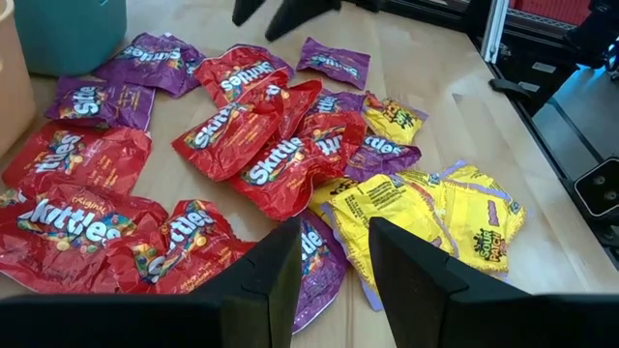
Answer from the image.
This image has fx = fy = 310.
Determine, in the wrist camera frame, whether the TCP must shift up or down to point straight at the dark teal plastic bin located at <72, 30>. Up
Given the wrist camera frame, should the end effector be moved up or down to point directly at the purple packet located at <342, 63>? Up
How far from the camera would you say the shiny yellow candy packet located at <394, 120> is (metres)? 0.304 meters
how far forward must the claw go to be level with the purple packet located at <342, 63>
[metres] 0.305 meters
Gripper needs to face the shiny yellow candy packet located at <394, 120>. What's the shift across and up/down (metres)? Right by 0.069 meters, up by 0.004 meters
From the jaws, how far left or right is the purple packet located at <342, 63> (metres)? Right by 0.026 meters
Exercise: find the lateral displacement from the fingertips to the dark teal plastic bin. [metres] Left by 0.198 meters
